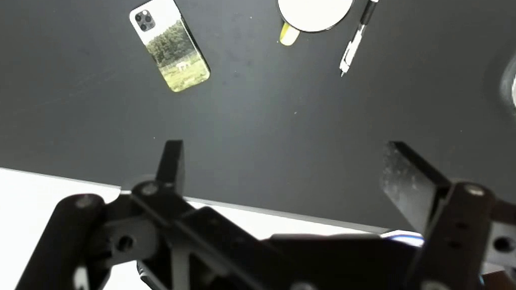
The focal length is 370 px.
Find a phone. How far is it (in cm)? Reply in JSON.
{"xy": [157, 20], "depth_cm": 57.4}
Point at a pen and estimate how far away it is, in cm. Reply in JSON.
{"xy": [344, 65], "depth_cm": 58.0}
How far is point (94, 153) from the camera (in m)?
0.712
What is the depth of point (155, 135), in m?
0.679
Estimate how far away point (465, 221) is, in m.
0.092
